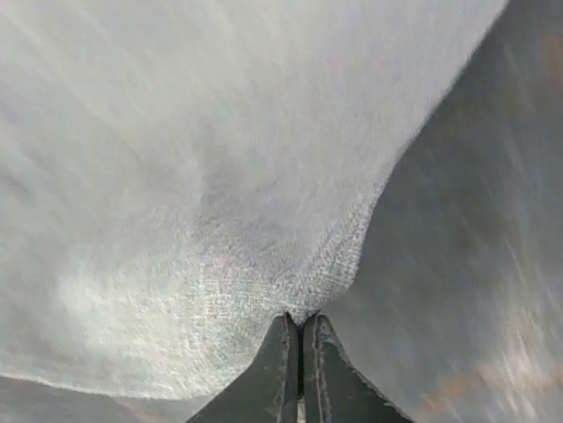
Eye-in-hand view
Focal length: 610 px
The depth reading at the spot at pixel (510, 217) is 0.28 metres.
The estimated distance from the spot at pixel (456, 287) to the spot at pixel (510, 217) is 0.04 metres.
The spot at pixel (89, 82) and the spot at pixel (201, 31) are 0.07 metres apart.
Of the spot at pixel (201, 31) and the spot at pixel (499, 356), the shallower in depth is the spot at pixel (499, 356).
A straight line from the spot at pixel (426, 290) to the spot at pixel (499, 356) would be 0.05 metres long.
